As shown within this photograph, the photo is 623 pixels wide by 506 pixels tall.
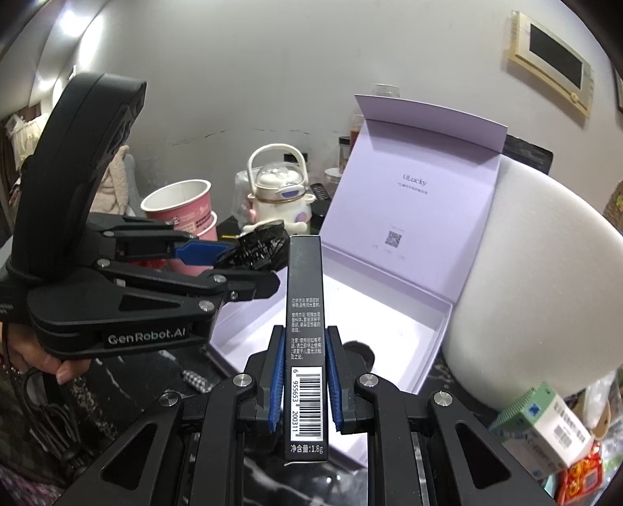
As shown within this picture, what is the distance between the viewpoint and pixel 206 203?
9.98 inches

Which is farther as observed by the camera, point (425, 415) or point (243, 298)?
point (243, 298)

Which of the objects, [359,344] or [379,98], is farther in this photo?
[379,98]

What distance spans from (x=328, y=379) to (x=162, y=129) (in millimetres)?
1024

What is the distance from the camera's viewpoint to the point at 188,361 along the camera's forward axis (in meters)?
0.260

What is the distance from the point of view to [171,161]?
80.1cm

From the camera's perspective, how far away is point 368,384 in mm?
73

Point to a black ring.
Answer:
[360,351]

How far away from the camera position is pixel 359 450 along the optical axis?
179 mm

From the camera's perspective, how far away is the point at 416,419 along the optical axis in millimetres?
59

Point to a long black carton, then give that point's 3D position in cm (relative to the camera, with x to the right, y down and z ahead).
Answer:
(305, 315), at (-0.3, 2.9, 11.1)

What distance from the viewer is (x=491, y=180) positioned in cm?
25.2

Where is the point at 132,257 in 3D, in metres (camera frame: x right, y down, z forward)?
(-0.116, 0.001, 0.128)

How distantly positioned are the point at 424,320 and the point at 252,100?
2.103 ft

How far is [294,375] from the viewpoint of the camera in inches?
3.61

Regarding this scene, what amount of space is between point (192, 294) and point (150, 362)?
0.807 feet

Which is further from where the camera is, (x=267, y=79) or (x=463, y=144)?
(x=267, y=79)

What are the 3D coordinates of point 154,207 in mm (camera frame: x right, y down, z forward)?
(-190, -59, 252)

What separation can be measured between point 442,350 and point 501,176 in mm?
244
